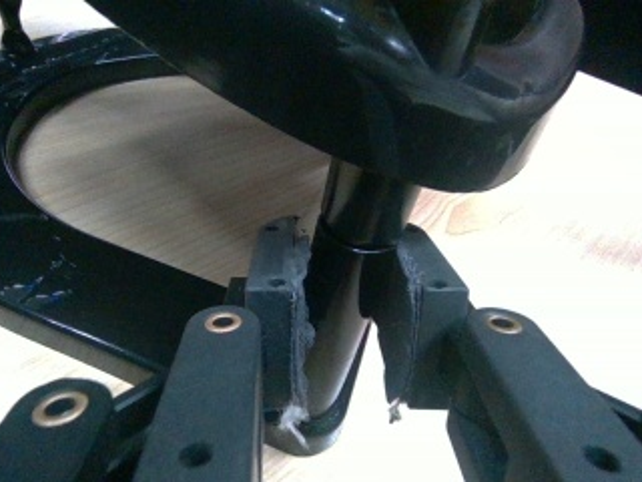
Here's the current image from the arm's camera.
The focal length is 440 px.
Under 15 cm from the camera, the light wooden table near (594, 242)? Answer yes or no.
no
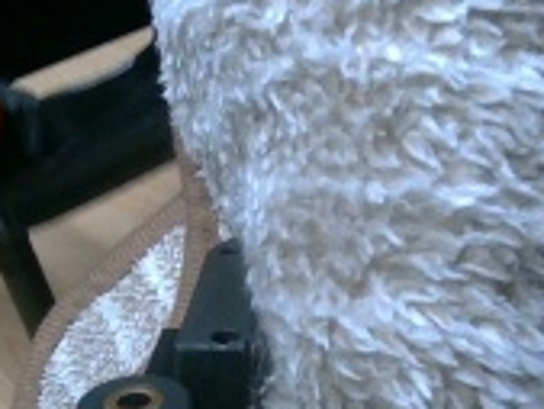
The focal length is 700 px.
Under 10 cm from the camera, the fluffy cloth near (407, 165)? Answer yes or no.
yes
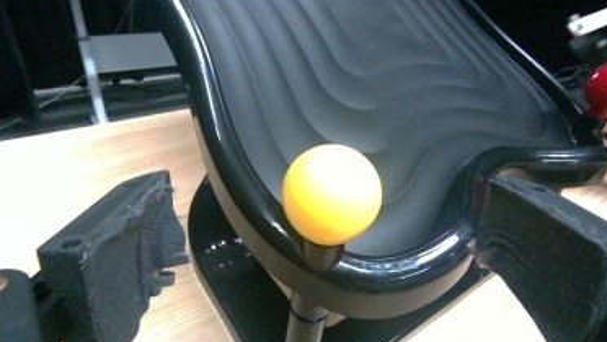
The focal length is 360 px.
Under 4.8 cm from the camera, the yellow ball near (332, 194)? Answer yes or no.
no
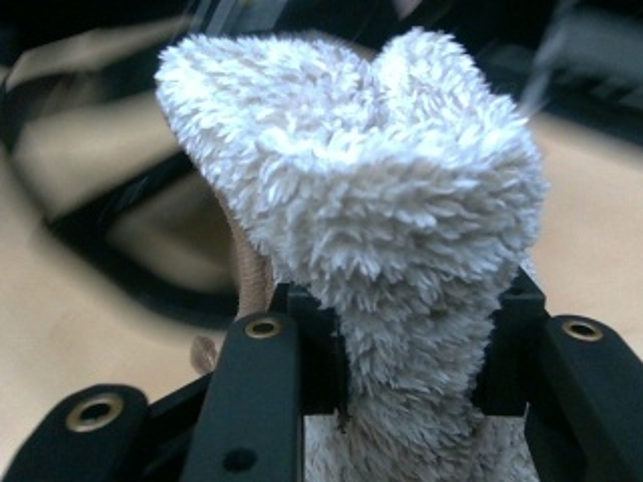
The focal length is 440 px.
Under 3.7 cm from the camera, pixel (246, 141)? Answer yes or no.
no
